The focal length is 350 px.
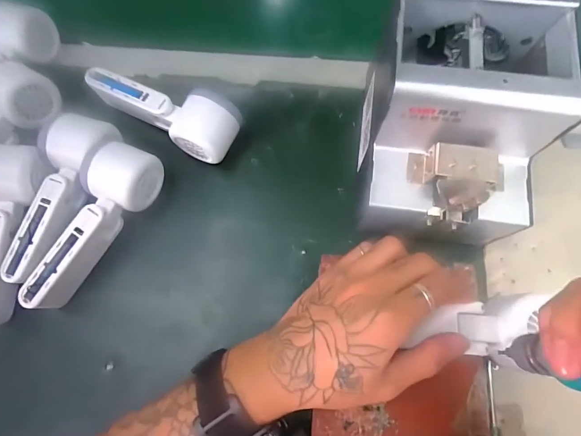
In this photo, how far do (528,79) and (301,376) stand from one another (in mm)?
238

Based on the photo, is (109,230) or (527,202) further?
(109,230)

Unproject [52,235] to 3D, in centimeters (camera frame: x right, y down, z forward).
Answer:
(-21.4, 1.5, 31.5)

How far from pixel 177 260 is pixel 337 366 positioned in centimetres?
19.1

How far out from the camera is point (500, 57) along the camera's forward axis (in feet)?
0.970

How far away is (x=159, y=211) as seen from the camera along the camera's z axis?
0.350 m

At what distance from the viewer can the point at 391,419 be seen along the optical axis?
0.263m

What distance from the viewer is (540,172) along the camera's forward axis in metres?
0.359

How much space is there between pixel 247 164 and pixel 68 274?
19.5cm

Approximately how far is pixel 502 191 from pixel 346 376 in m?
0.182

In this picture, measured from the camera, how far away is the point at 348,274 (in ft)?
0.846

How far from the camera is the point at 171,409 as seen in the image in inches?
9.45

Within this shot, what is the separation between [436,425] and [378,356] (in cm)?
9.6

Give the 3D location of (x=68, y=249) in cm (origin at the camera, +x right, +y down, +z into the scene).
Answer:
(-19.6, 2.8, 31.0)

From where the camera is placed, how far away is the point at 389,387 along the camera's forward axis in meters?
0.232

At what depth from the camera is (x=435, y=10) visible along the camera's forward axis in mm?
259

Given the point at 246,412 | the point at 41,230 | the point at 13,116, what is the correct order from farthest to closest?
the point at 13,116
the point at 41,230
the point at 246,412

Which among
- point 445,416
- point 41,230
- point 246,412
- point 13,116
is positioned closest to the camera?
point 246,412

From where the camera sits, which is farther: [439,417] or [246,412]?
[439,417]

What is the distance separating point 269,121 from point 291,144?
33 mm

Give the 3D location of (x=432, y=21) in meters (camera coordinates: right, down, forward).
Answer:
(0.107, -0.148, 0.266)

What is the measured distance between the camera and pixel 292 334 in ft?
0.795

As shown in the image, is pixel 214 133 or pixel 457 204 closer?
pixel 457 204
